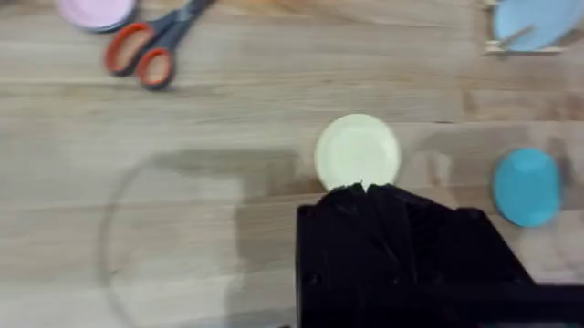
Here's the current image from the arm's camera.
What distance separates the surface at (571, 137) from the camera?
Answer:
Maybe 0.505 meters.
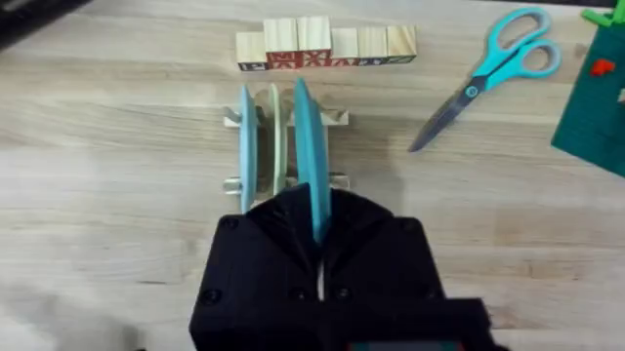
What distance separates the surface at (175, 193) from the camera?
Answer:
Maybe 0.371 meters.
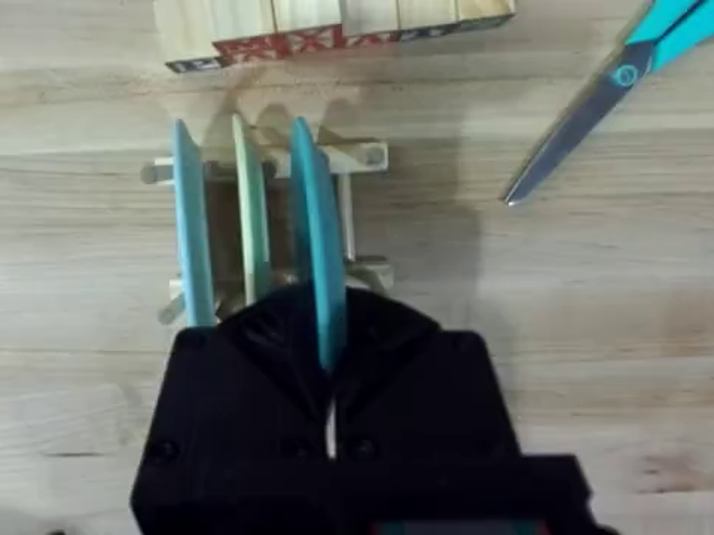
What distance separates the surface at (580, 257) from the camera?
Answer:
Maybe 0.330 meters.
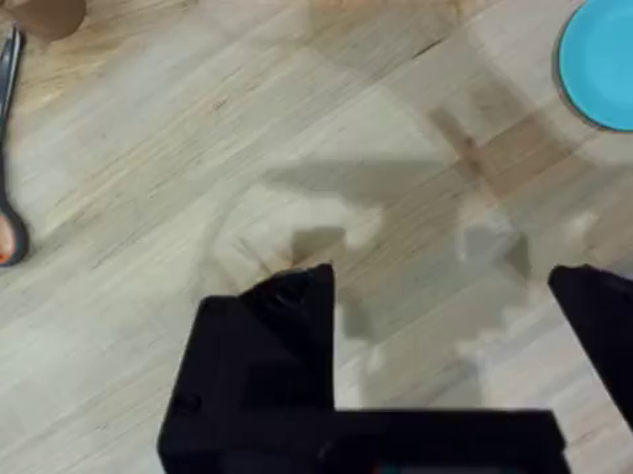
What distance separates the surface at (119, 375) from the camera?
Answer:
Maybe 0.413 meters.
